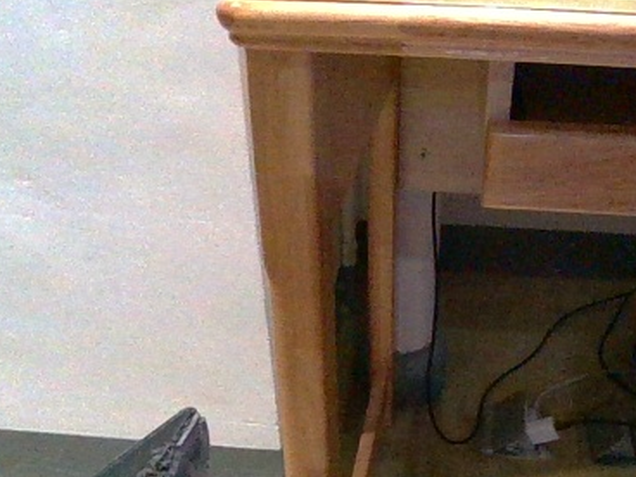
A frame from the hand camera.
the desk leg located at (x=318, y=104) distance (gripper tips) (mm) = 325
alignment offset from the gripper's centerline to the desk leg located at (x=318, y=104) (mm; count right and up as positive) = [-65, -33]
